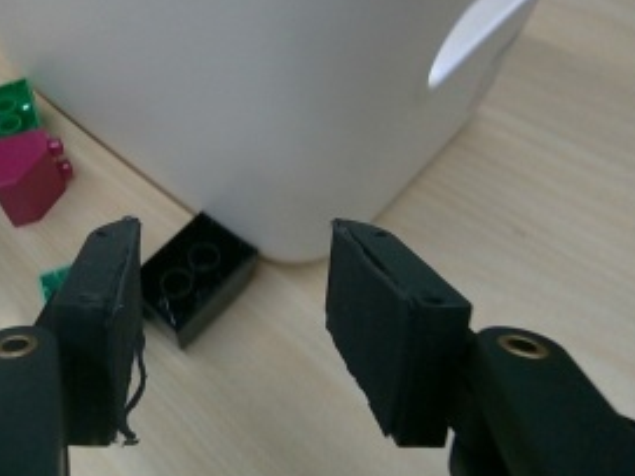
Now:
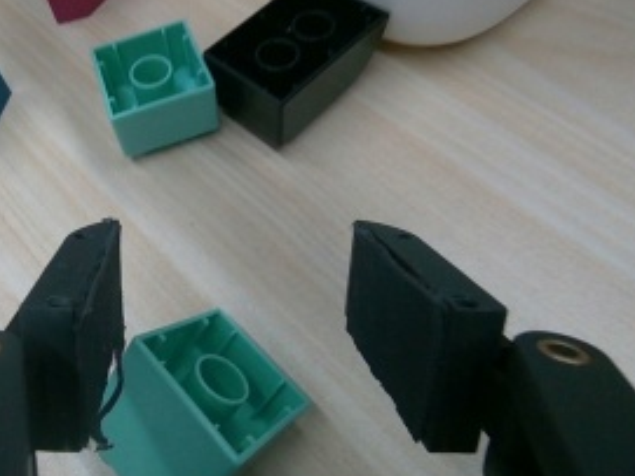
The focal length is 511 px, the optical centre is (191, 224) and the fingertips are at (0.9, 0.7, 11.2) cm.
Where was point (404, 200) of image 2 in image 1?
[271, 392]
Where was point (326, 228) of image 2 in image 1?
[215, 417]
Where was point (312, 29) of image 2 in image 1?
[204, 259]
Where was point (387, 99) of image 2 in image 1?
[267, 303]
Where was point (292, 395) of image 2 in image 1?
out of view
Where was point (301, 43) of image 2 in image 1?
[194, 273]
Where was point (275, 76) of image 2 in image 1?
[175, 303]
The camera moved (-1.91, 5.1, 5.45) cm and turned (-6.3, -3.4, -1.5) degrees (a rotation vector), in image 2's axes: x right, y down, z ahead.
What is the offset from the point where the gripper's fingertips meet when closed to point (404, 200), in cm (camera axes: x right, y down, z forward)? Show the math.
Same point in image 1: (271, 392)
Lens distortion: small
Without the rotation = (271, 392) rotated by (6.3, 3.4, 1.5) degrees = (296, 335)
Disparity in y = 335 - 200 = 135 px
Pixels from centre = 335 - 224 = 111 px
Depth = (focal length * move down - pixels from centre * move ahead) / disparity = (511 * 5.1 - 111 * 5.45) / 135 = (2606.1 - 604.95) / 135 = 2001.15 / 135 = 14.8 cm
Right of the camera = (x - centre x) * depth / focal length = (404 - 191) * 14.8 / 511 = 6.2 cm
Down from the camera = (y - centre y) * depth / focal length = (200 - 224) * 14.8 / 511 = -0.7 cm
From the fingertips = (right, down, depth) - fingertips = (6.2, -0.7, 14.8) - (0.9, 0.7, 11.2) = (5.3, -1.4, 3.6) cm
Between the fingers? no
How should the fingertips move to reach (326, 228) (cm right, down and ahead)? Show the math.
Same point in image 1: (215, 417)
Lens distortion: small
Without the rotation = (215, 417) rotated by (6.3, 3.4, 1.5) degrees = (240, 357)
Disparity in y = 357 - 228 = 129 px
Pixels from centre = 357 - 224 = 133 px
Depth = (focal length * move down - pixels from centre * move ahead) / disparity = (511 * 5.1 - 133 * 5.45) / 129 = (2606.1 - 724.85) / 129 = 1881.25 / 129 = 14.6 cm
Right of the camera = (x - centre x) * depth / focal length = (326 - 191) * 14.6 / 511 = 3.9 cm
Down from the camera = (y - centre y) * depth / focal length = (228 - 224) * 14.6 / 511 = 0.1 cm
From the fingertips = (right, down, depth) - fingertips = (3.9, 0.1, 14.6) - (0.9, 0.7, 11.2) = (3.0, -0.6, 3.4) cm
Between the fingers? no
